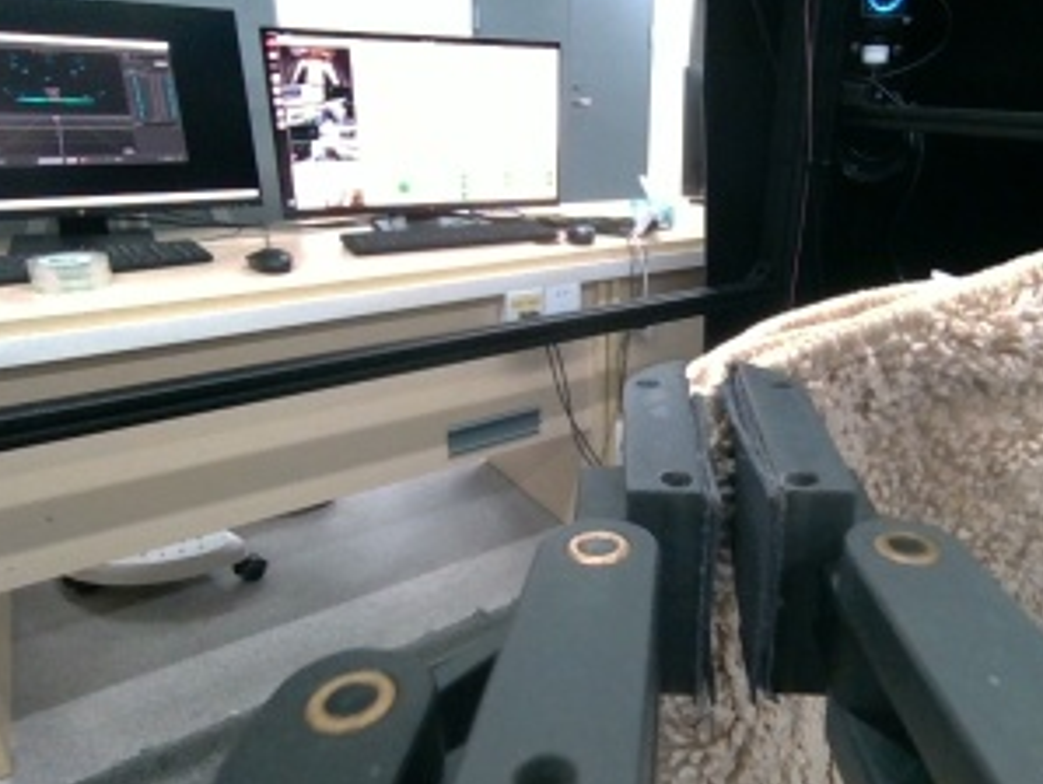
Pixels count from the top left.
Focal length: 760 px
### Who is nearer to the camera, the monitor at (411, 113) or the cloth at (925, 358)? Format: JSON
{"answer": "cloth"}

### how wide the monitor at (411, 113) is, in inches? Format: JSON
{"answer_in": 14.0}

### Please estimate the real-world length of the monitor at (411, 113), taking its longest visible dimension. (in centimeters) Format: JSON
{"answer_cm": 61.3}

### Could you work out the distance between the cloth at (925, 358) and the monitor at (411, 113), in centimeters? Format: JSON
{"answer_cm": 163.4}

